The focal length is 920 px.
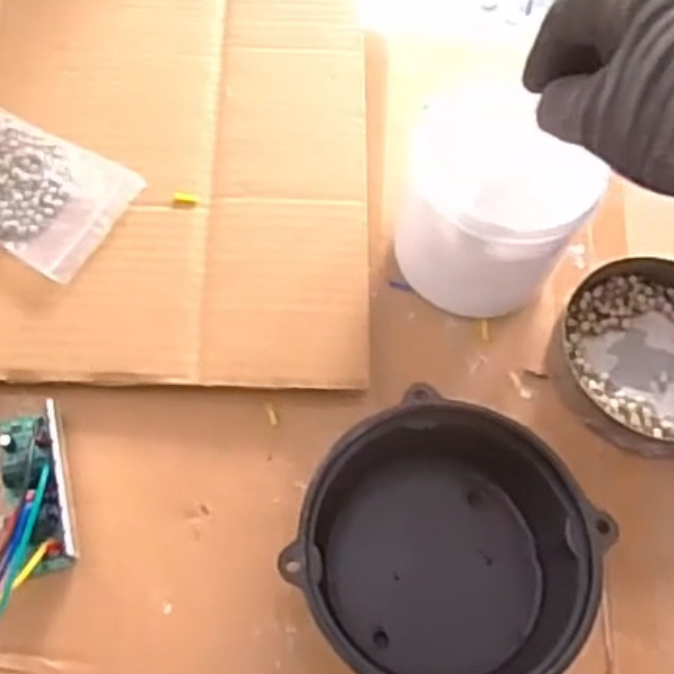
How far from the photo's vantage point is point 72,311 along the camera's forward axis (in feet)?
1.643

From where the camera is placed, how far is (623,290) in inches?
21.54

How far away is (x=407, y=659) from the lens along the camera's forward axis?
0.452m

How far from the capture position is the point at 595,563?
418 millimetres

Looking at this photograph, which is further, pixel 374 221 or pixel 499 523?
pixel 374 221

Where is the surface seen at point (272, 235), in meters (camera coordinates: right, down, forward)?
(-0.039, -0.060, 0.535)

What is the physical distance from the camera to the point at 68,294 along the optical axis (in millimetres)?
503

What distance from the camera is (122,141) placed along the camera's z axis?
21.57 inches

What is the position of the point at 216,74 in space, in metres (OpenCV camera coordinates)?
(-0.077, -0.167, 0.569)

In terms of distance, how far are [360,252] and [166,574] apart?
205mm

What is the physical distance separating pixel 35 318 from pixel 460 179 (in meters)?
0.242

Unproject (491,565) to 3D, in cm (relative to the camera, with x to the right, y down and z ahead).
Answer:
(7.4, 11.0, 46.8)

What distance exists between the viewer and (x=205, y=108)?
1.837ft

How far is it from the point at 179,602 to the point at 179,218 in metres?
0.212

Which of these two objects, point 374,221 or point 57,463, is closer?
point 57,463

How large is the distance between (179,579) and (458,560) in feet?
0.455

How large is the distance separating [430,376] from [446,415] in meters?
0.087

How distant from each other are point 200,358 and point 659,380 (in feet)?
0.831

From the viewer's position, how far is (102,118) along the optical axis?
550 millimetres

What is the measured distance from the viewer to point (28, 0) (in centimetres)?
56.3
